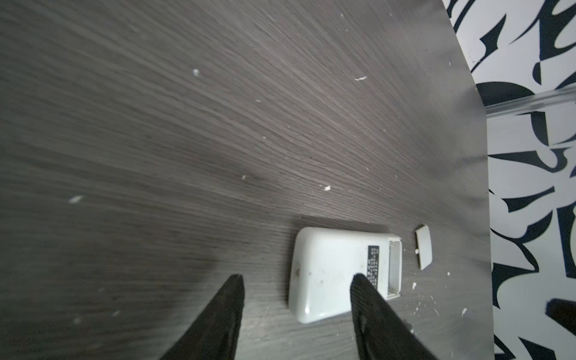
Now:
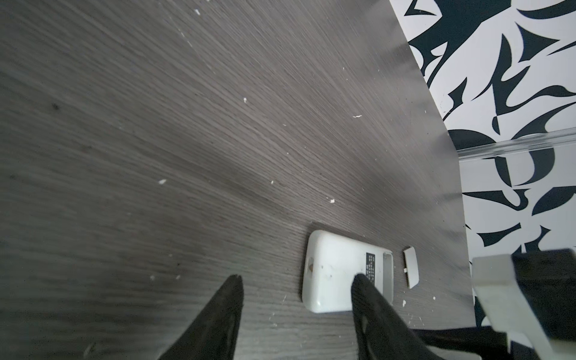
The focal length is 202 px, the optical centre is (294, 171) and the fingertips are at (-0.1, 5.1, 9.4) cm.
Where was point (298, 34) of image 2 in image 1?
out of view
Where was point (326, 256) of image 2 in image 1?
[316, 260]
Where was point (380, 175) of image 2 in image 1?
[390, 149]
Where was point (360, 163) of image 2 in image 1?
[363, 137]
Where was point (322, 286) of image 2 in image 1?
[312, 294]
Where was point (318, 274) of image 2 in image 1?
[305, 282]
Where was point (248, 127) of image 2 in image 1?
[204, 110]
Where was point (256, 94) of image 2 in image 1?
[212, 62]
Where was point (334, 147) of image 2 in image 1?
[329, 121]
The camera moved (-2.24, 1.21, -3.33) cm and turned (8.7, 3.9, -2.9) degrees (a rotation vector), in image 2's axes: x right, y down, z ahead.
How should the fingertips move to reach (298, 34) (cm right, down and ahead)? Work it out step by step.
Match in image 1: out of view, so can't triangulate
Depth: about 19.5 cm
Right of the camera: about 0.3 cm
Down from the camera: about -12.4 cm
From the fingertips = (right, down, depth) - fingertips = (0.3, -12.4, 19.5) - (-0.1, 5.1, 9.4) = (0.4, -17.5, 10.1) cm
Is that point where the fingertips would close? no
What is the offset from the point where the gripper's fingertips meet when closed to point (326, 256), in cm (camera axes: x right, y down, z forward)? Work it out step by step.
Match in image 1: (316, 260)
Lens distortion: small
Corrected for the turn = (316, 260) rotated by (-8.7, -3.9, 2.9) degrees = (298, 300)
Parallax in y = 300 - 256 = 44 px
Pixels from centre = 300 - 171 = 129 px
Depth = (focal length * move down - pixels from centre * move ahead) / parallax = (202 * 1.21 - 129 * (-3.33)) / 44 = (244.42 - (-429.57)) / 44 = 673.99 / 44 = 15.3 cm
Right of the camera: about 2.4 cm
Down from the camera: about 6.0 cm
From the fingertips = (right, down, depth) - fingertips = (2.4, 6.0, 15.3) - (-0.1, 5.1, 9.4) = (2.5, 0.9, 5.9) cm
Is that point where the fingertips would close? no
